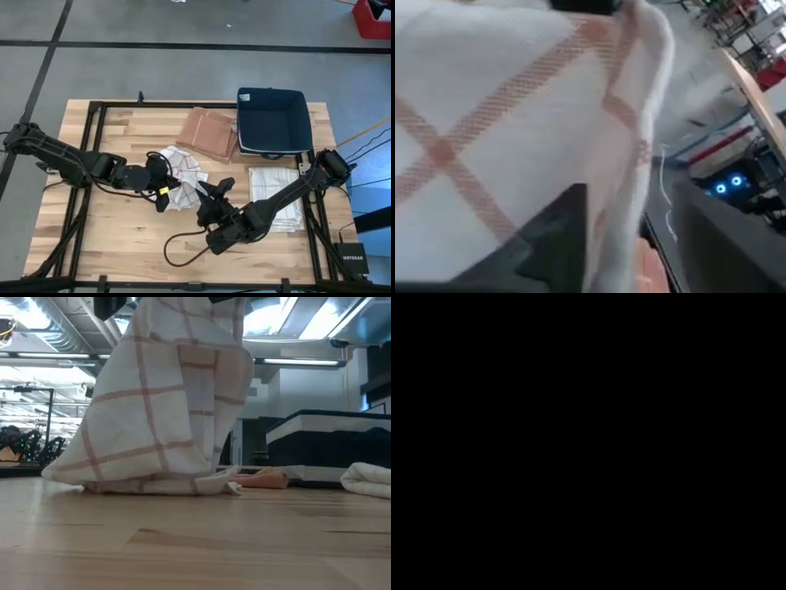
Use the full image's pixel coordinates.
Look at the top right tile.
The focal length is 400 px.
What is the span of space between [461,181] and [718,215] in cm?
8.5

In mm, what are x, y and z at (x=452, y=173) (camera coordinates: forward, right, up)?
(133, -46, -9)

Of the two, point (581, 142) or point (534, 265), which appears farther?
point (581, 142)

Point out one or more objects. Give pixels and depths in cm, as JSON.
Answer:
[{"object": "towel", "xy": [616, 227], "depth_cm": 10.0}]

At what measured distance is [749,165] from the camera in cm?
291.0

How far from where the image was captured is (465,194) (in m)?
0.132

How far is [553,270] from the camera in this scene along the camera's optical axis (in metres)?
0.066

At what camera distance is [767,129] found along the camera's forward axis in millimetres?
2239

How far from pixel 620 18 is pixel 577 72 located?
0.021 m

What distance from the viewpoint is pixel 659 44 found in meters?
0.112

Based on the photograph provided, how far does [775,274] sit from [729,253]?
0.013 metres

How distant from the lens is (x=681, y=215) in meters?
0.098

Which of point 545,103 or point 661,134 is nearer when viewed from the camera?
point 545,103

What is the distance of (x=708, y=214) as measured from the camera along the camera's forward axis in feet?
0.280

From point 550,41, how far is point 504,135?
0.034 m

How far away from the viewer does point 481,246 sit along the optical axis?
0.429ft

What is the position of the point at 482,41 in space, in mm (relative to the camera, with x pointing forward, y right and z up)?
(125, -34, 33)

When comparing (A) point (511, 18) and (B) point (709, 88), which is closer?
(A) point (511, 18)
